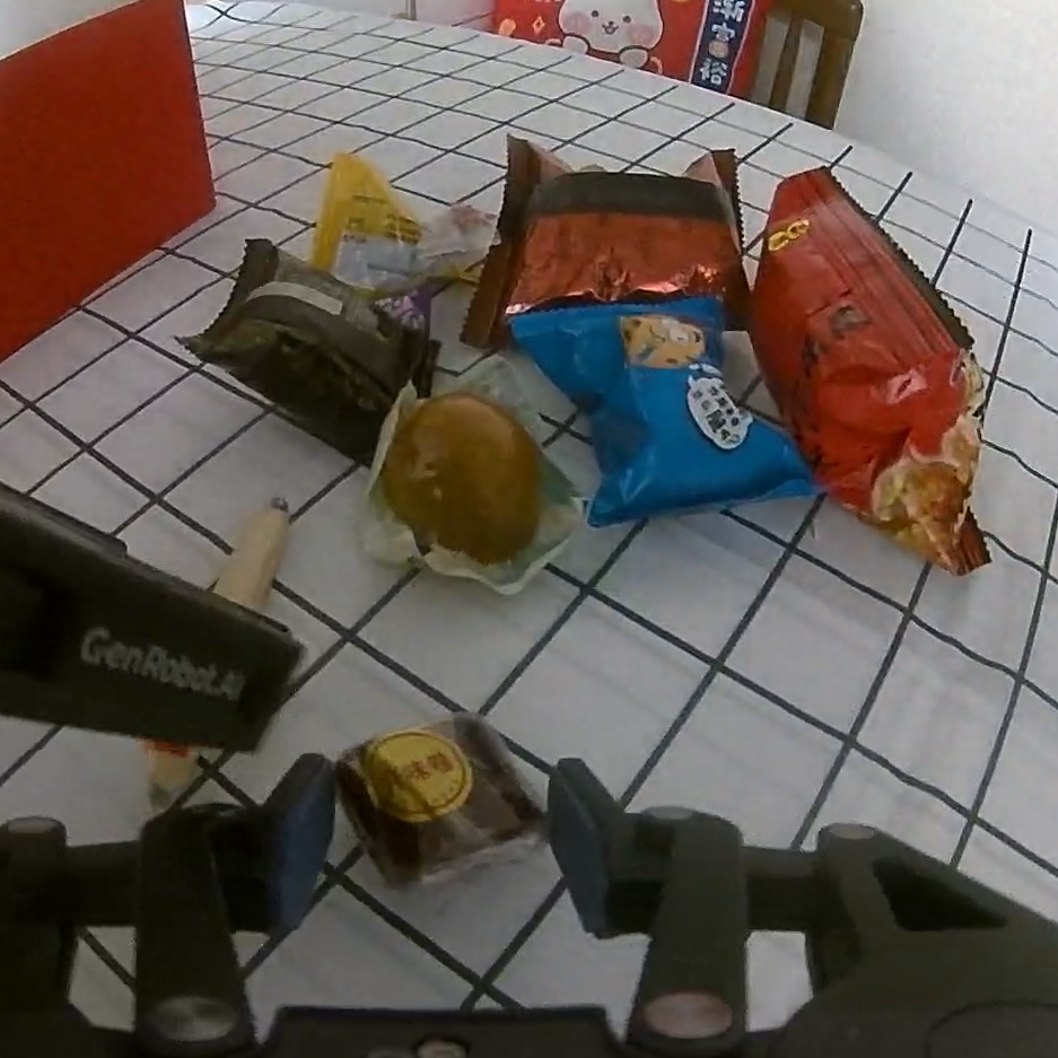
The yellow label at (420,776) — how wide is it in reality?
Maybe 0.017 m.
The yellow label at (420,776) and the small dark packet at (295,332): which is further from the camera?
It would be the small dark packet.
